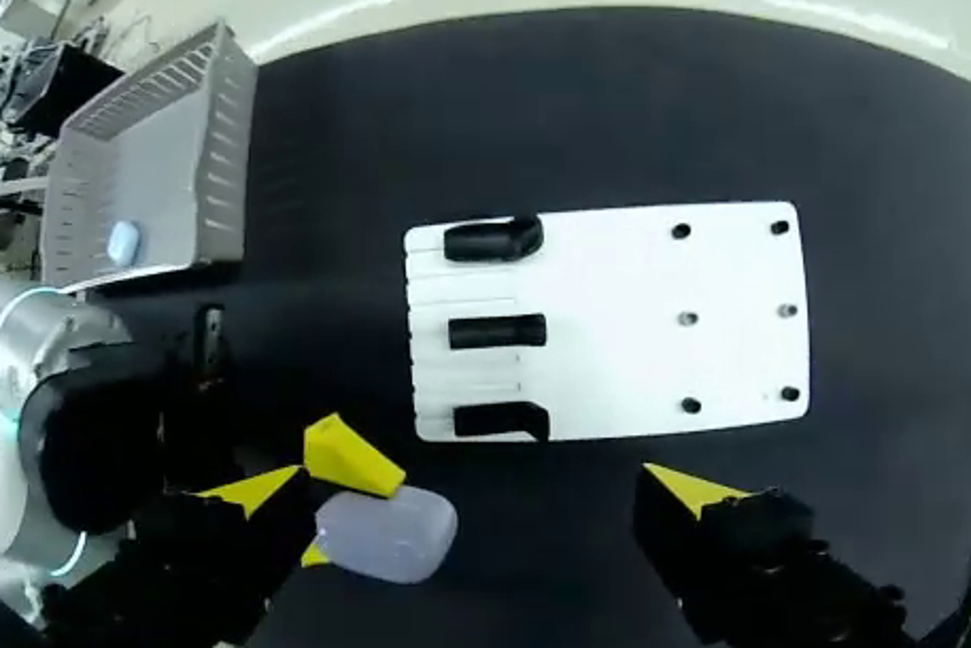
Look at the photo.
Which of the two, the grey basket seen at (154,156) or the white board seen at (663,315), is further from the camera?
The grey basket
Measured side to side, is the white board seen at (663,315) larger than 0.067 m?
Yes
